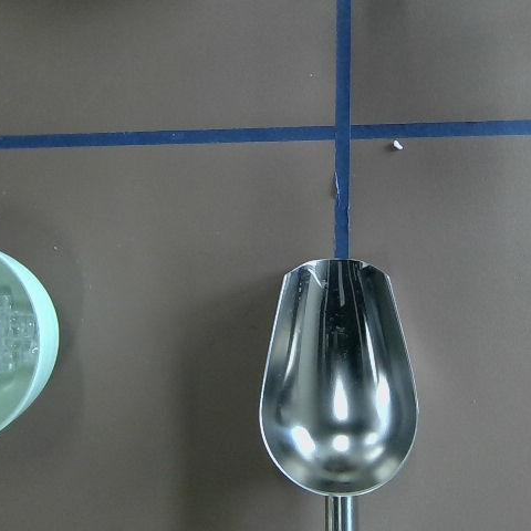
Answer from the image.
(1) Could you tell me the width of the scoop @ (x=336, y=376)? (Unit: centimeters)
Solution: 9.6
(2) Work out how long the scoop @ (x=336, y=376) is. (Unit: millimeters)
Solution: 149
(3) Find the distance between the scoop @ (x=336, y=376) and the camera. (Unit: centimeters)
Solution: 33.2
